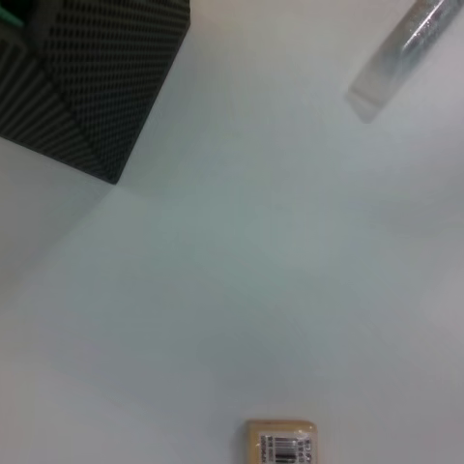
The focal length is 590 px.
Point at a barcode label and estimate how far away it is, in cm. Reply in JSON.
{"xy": [279, 449], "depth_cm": 19.1}
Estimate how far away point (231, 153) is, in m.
0.22
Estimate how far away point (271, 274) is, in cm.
20.7
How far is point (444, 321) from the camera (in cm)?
19.9
